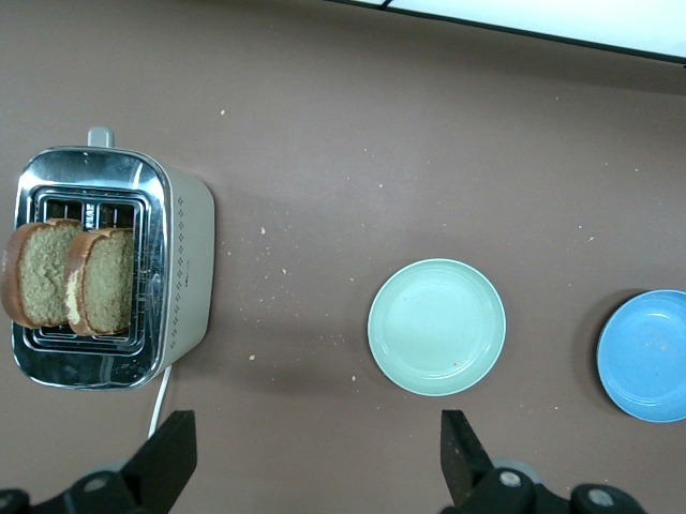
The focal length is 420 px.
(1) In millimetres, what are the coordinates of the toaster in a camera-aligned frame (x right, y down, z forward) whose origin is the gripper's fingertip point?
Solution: (-235, -139, 245)
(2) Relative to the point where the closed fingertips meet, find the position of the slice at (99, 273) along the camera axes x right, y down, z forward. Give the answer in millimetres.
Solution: (-223, -51, 225)
